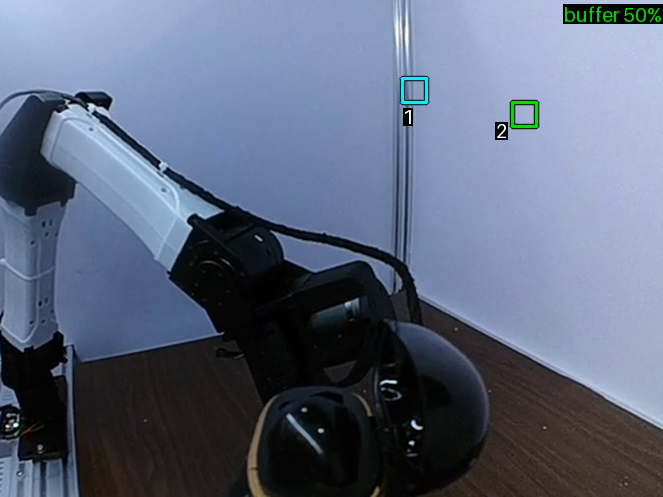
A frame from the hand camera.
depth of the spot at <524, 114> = 27 inches
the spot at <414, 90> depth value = 36 inches
